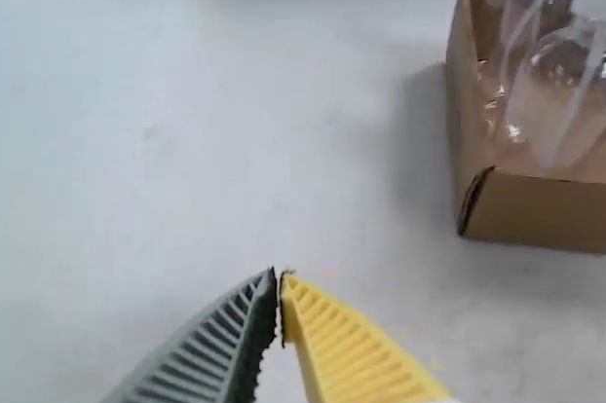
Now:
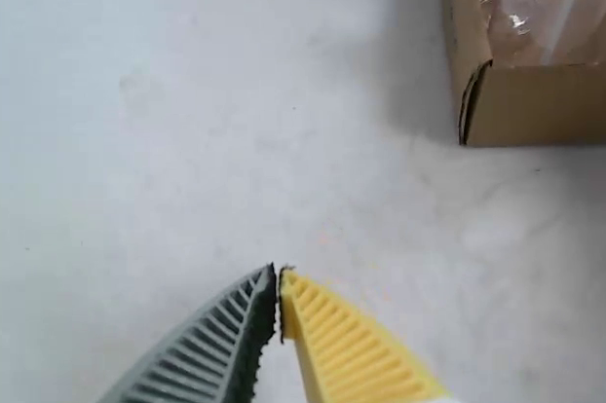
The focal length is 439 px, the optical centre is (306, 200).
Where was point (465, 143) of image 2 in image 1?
[463, 233]
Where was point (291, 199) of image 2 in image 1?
[296, 266]
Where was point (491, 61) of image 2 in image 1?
[494, 167]
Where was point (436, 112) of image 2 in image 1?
[438, 201]
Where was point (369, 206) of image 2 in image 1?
[370, 283]
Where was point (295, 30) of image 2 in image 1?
[314, 109]
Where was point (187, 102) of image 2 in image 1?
[206, 161]
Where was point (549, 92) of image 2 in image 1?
[544, 200]
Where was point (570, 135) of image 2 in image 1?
[560, 240]
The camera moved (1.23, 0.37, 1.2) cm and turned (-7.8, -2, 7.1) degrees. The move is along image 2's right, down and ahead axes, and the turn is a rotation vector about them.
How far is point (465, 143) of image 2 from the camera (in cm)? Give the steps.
In image 1: (463, 233)
Lens distortion: small
With the camera's turn undone = (463, 233) rotated by (7.8, 2, -7.1) degrees = (480, 152)
Parallax in x = 480 - 465 = 15 px
Pixels from centre = 480 - 306 = 174 px
Depth = (focal length * move right - pixels from centre * move ahead) / parallax = (439 * 1.23 - 174 * 1.2) / 15 = (539.97 - 208.8) / 15 = 331.17 / 15 = 22.1 cm
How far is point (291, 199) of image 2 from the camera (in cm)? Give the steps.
In image 1: (296, 266)
Lens distortion: small
With the camera's turn undone = (296, 266) rotated by (7.8, 2, -7.1) degrees = (316, 206)
Parallax in x = 316 - 291 = 25 px
Pixels from centre = 316 - 306 = 10 px
Depth = (focal length * move right - pixels from centre * move ahead) / parallax = (439 * 1.23 - 10 * 1.2) / 25 = (539.97 - 12) / 25 = 527.97 / 25 = 21.1 cm
